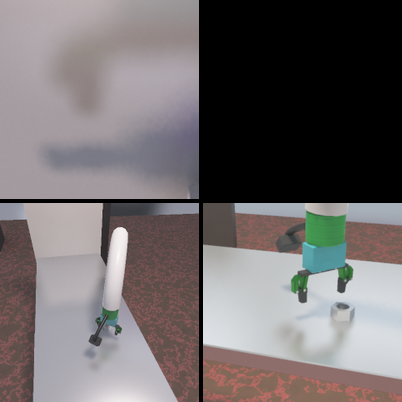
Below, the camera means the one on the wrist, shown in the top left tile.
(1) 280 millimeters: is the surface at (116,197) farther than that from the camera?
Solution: No.
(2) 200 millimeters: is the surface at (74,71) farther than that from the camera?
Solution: No.
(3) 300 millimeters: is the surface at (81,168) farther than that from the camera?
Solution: No.
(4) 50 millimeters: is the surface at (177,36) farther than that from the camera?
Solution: Yes.
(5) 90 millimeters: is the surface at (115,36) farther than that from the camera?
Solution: Yes.
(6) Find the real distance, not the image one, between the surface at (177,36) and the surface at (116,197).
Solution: Just about 9.0 centimeters.
